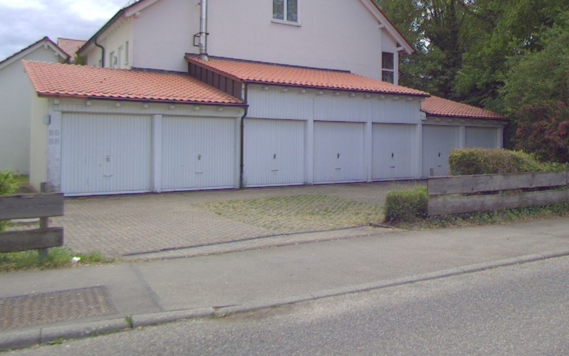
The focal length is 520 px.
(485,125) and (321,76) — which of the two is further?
(485,125)

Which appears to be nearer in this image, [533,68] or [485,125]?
[533,68]

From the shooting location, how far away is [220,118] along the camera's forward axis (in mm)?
16143

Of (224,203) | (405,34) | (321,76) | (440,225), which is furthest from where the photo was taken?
(405,34)

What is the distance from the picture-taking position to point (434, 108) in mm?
19648

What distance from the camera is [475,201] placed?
9.10 m

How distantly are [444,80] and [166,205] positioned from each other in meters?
22.7

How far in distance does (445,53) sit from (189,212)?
2577 cm

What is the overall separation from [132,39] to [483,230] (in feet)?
50.9

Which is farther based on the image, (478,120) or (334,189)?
(478,120)

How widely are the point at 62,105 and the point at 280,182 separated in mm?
6421

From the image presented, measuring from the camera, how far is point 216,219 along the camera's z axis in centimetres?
976

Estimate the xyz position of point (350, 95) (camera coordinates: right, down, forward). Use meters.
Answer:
(2.35, -2.80, 18.13)

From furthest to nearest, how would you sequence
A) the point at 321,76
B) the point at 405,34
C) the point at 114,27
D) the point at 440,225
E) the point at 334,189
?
the point at 405,34 > the point at 114,27 > the point at 321,76 > the point at 334,189 > the point at 440,225

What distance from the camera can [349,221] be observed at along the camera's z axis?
9076mm

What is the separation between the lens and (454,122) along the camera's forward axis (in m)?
21.1

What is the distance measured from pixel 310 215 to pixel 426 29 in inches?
977

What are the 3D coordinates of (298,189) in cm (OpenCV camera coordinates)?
(39, 30, 1427)

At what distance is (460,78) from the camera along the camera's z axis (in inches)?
1008

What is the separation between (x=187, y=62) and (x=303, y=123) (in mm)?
5695

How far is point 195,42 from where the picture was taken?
2049 centimetres

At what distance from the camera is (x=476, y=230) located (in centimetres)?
782

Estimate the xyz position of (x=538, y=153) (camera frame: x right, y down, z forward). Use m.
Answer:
(5.89, -0.53, 11.39)
